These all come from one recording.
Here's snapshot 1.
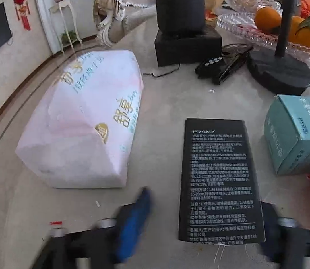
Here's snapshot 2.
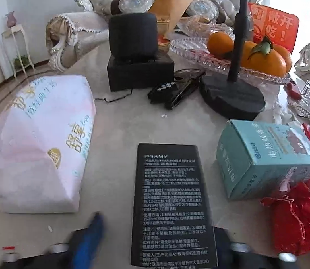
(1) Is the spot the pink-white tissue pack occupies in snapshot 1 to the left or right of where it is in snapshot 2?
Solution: right
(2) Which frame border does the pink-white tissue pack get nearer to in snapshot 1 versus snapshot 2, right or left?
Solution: right
